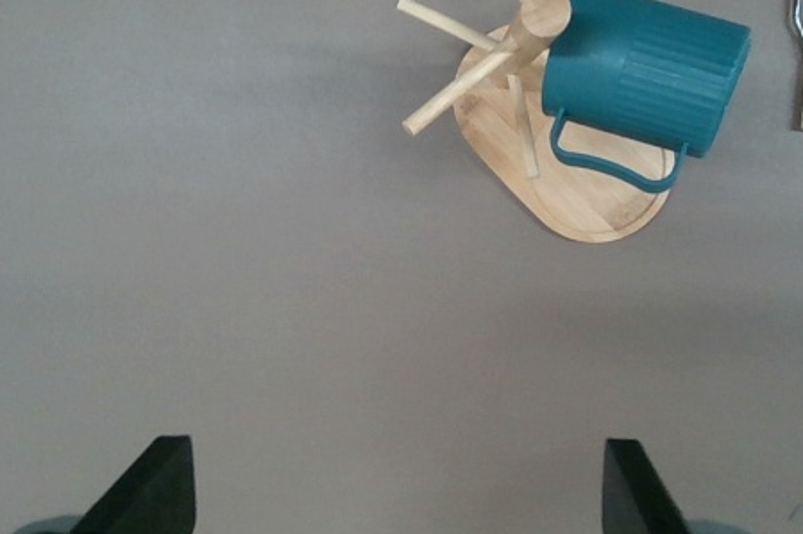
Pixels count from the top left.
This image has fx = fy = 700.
(1) Please say if the cup is on the left or right of the tool.
Solution: right
(2) Up or down in my own frame, to aim at the cup?
Solution: up
(3) how far till the fingertips are even with the cup
Give it in cm. Just the number.
Solution: 21.3
